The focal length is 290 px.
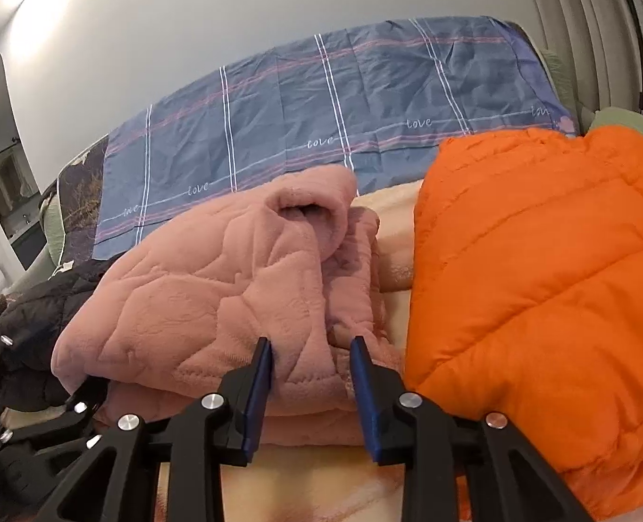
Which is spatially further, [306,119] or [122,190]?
[122,190]

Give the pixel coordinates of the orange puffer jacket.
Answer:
(555,296)

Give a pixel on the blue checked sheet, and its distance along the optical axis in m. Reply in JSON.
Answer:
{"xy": [319, 122], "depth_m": 0.685}

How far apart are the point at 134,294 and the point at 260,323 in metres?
0.072

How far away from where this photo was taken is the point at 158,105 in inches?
31.25

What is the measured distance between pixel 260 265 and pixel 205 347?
4.4cm

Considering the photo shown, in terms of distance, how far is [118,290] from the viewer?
0.131 meters

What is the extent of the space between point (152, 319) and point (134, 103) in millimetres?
1217

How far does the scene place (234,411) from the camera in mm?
73

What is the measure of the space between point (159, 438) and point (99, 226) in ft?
3.393

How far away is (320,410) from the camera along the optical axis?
105mm

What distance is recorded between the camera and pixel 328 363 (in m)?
0.107

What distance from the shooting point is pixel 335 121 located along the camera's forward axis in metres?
0.677

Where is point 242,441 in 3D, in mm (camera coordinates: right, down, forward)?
(-20, 47, 63)

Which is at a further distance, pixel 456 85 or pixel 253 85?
pixel 253 85

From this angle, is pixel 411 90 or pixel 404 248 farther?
pixel 411 90

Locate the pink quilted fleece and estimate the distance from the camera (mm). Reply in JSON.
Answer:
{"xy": [225, 296], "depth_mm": 128}

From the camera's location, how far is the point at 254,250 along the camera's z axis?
13.1cm

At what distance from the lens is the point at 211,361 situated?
0.111m

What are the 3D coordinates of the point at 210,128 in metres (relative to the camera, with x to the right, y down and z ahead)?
(-0.323, -0.391, 0.748)
